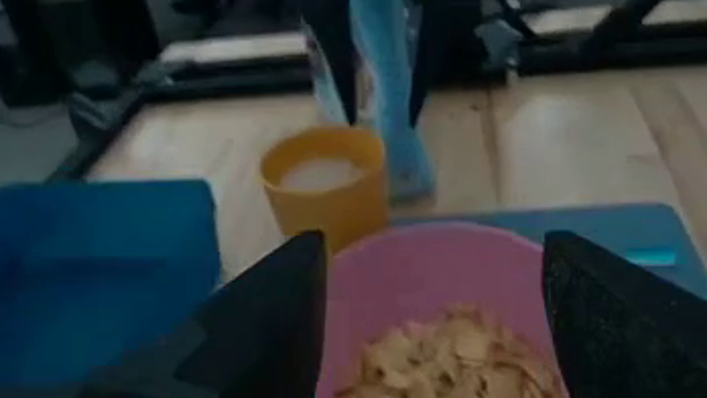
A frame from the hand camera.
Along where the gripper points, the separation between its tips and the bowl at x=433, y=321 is 0.23 m.
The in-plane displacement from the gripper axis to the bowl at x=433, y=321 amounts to 0.02 m to the right and 0.16 m down.
